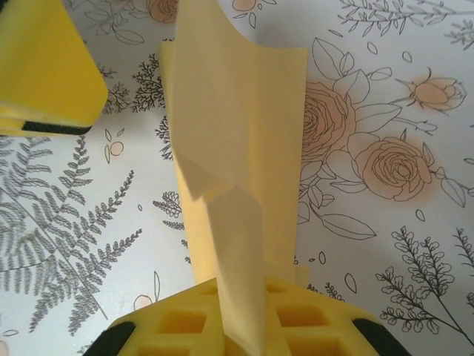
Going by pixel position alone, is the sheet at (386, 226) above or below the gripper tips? above
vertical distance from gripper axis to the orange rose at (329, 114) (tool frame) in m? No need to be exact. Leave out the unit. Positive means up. 0.04
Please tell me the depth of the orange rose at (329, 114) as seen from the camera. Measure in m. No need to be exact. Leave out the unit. 0.13
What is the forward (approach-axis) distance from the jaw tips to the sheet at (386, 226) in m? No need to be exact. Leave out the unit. 0.02
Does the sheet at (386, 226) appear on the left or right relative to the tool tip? right
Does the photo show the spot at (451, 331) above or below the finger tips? below
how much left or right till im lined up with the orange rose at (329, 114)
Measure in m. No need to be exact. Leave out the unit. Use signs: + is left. -0.04
